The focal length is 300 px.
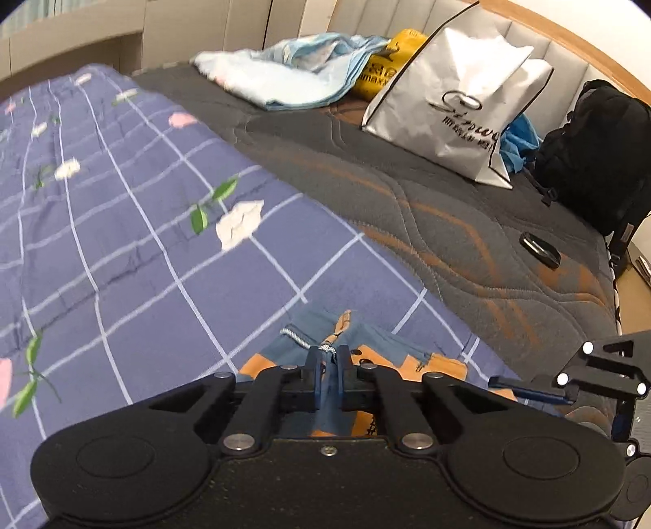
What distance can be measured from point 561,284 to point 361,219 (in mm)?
328

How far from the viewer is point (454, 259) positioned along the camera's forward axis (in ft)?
1.12

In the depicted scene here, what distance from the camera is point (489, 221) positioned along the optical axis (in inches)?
16.81

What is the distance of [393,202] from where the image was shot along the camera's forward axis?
0.40 meters

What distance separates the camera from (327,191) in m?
0.38

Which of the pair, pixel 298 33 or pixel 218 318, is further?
pixel 298 33

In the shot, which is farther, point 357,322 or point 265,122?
point 265,122

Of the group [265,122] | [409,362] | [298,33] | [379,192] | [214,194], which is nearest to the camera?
[409,362]

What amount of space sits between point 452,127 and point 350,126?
0.20m

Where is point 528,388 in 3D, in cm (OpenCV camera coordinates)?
(11.8, 6.3, 14.7)

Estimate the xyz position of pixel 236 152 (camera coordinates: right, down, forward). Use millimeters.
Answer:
(-99, -136, 289)

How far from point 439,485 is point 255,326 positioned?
0.525 ft

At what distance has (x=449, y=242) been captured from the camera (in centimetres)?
36.3

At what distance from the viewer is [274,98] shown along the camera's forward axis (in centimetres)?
53.7

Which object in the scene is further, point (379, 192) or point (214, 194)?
point (379, 192)

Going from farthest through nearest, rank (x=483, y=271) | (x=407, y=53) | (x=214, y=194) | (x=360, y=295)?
(x=407, y=53)
(x=483, y=271)
(x=214, y=194)
(x=360, y=295)

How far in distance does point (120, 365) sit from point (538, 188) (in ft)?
2.84

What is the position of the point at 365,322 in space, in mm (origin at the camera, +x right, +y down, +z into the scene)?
(22, 25, 189)

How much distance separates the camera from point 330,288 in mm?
214

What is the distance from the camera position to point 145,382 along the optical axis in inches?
5.79

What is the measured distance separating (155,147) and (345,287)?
0.893ft

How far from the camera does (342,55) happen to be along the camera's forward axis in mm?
672

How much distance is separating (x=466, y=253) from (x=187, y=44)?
1611mm
